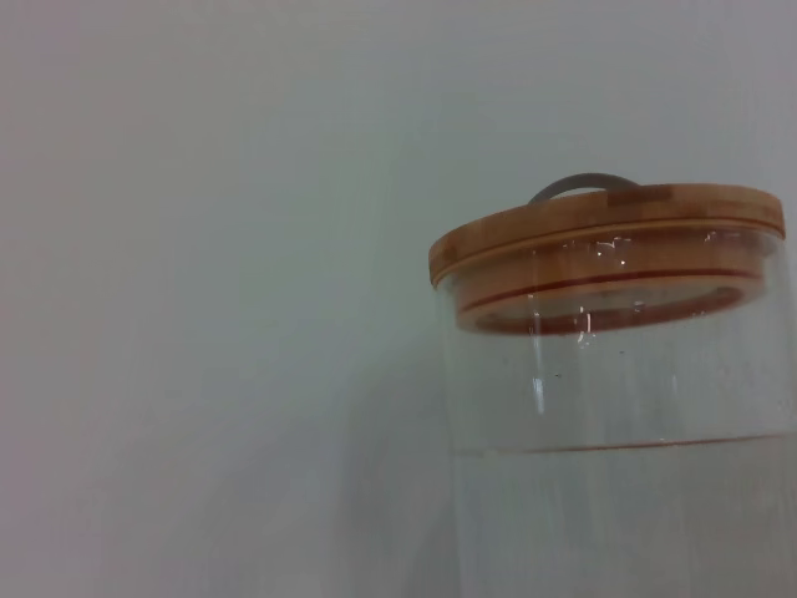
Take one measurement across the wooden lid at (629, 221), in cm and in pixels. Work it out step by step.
Real size: about 13.6 cm
Opposite edges: (430, 250), (778, 201)
Apparent size = sqrt((778 - 430)^2 + (250 - 201)^2) = 351 px
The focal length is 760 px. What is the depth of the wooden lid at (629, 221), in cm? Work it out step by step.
Distance = focal length * real size / apparent size = 760 * 13.6 / 351 = 29.4 cm
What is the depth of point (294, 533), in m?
0.402
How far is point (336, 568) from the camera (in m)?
0.400
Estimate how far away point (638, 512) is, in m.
0.301
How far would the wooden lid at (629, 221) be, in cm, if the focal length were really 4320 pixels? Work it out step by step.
Distance = focal length * real size / apparent size = 4320 * 13.6 / 351 = 167.4 cm
